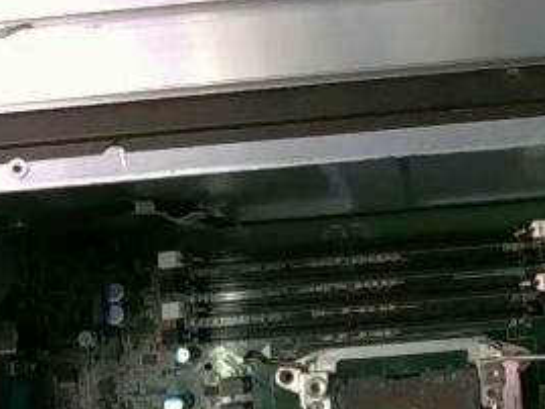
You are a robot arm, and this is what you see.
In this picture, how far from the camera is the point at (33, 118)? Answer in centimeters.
Close to 19.7 centimeters.

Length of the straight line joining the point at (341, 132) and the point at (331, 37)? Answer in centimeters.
They're about 19.4 centimeters apart.

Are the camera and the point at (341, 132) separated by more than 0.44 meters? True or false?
False

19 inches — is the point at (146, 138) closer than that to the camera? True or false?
True

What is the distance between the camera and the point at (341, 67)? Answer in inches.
It's about 14.3 inches away.

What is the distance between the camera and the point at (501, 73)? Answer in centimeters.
About 17.9 centimeters from the camera.

